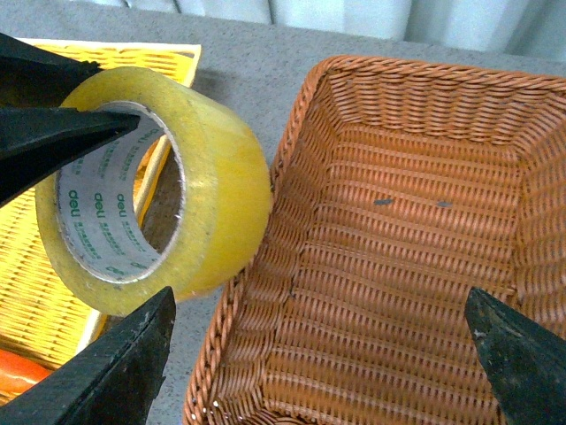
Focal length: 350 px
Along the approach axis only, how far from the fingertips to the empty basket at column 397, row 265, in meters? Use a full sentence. The axial distance from the jaws to the empty basket at column 397, row 265 is 0.161 m.
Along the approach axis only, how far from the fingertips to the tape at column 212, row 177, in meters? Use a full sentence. The axial distance from the jaws to the tape at column 212, row 177 is 0.054 m.
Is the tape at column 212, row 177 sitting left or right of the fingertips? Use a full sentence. Relative to the end effector, the tape at column 212, row 177 falls on the left.
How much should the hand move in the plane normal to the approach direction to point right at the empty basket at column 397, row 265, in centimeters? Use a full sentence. The in-plane displacement from the gripper axis to the empty basket at column 397, row 265 amounts to 8.8 cm right and 11.4 cm down.
